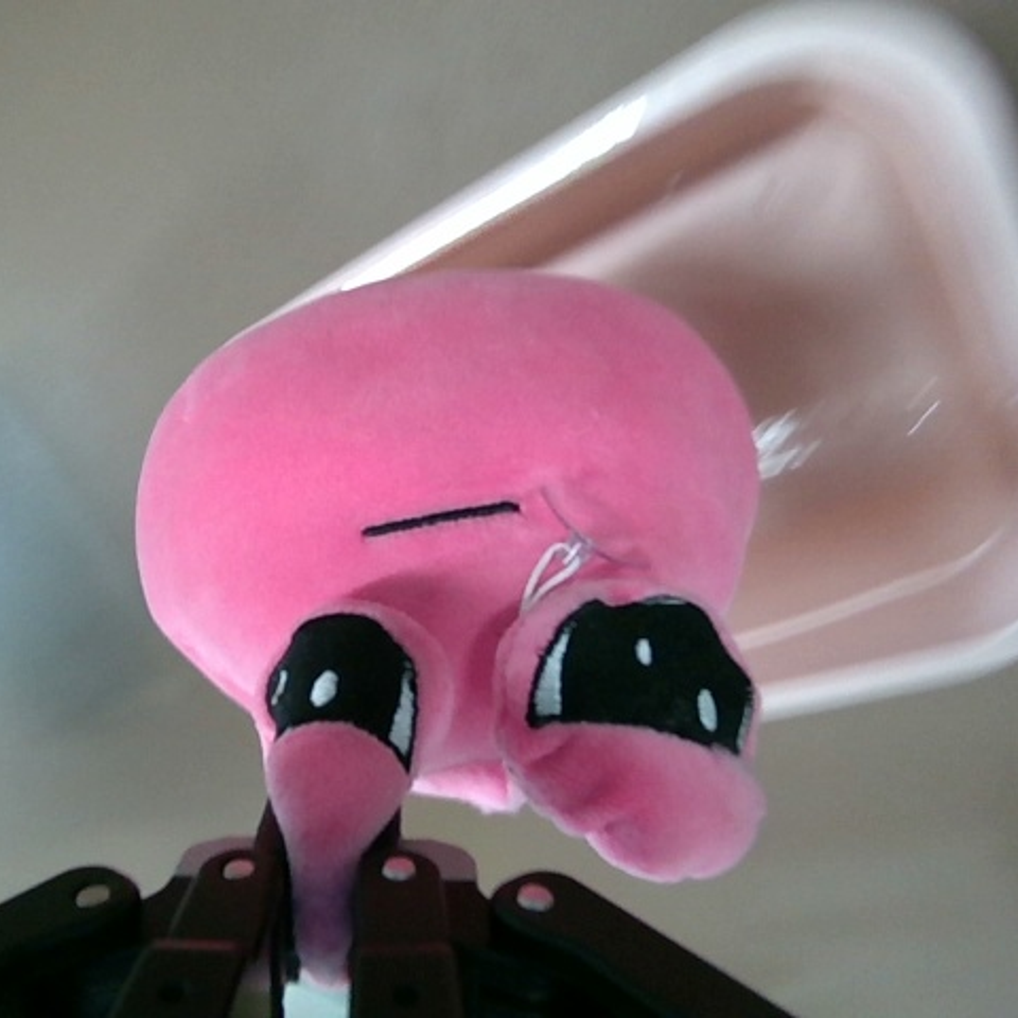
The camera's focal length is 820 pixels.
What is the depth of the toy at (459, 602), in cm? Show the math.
Real size ≈ 13.7 cm
Edge pixels: (206, 675), (751, 519)
Size in pixels = √((751 - 206)² + (675 - 519)²) = 567 px
Distance from the camera = focal length × real size / size in pixels = 820 × 13.7 / 567 = 19.8 cm
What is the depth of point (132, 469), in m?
0.611
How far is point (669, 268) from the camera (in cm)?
39.3
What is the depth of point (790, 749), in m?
0.501
